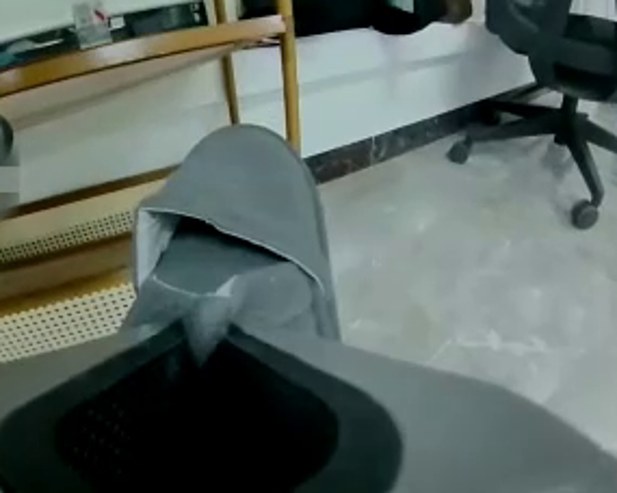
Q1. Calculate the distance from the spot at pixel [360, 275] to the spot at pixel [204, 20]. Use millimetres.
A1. 713 mm.

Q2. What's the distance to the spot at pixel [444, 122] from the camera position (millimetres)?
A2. 1117 mm.

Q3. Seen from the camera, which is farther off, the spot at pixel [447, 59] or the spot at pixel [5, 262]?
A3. The spot at pixel [447, 59].

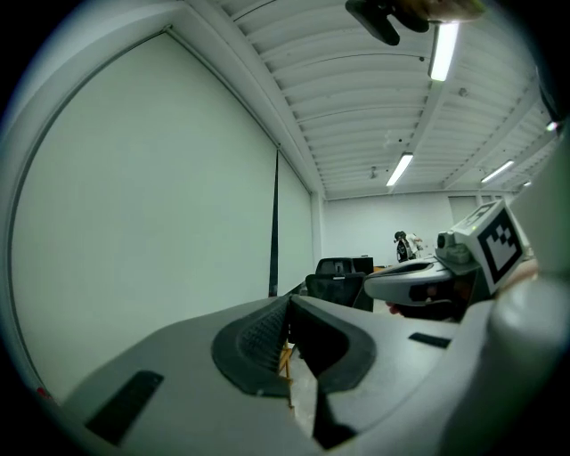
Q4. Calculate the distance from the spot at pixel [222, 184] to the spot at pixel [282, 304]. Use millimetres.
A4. 984 mm.

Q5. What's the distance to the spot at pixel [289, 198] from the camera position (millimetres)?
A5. 2036 mm.

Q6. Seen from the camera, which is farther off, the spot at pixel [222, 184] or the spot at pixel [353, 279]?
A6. The spot at pixel [353, 279].

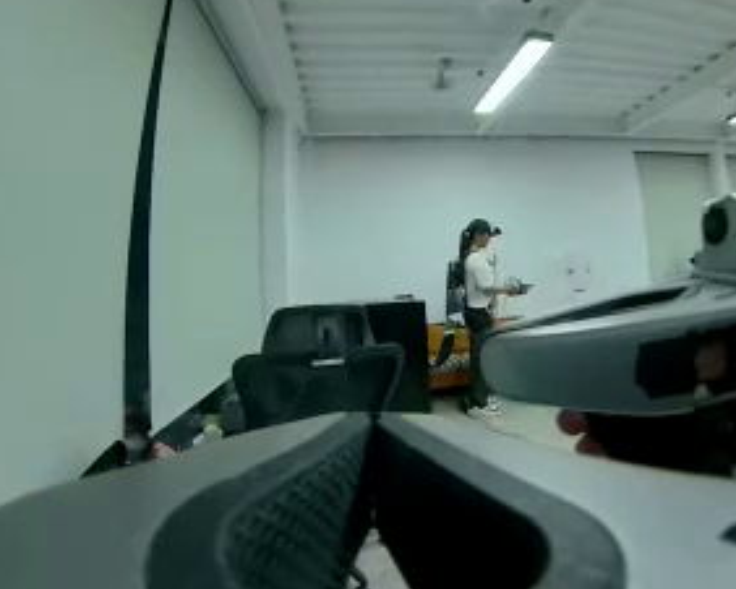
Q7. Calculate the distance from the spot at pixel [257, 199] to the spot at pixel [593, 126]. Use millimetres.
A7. 4048 mm.

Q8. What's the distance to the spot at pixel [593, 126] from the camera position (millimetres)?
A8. 4113 mm.

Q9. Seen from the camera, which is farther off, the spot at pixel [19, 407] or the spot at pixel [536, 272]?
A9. The spot at pixel [536, 272].

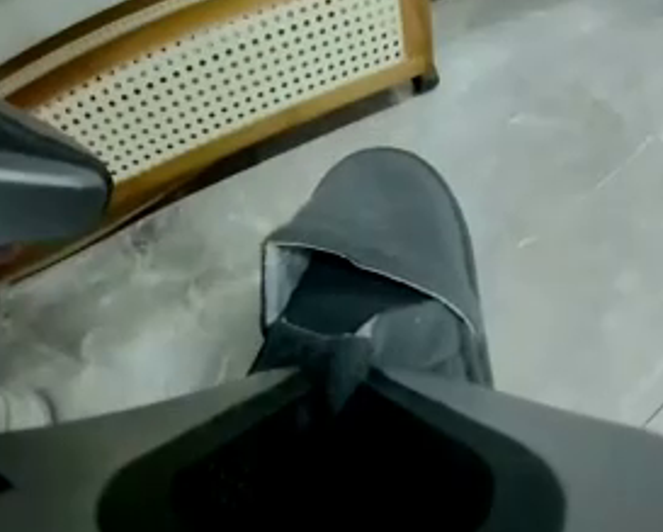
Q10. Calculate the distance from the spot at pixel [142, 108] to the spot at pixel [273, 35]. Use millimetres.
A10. 141 mm.

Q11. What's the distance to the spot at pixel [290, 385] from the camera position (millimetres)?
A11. 104 mm.

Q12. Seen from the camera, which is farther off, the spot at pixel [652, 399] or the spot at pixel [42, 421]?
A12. The spot at pixel [42, 421].

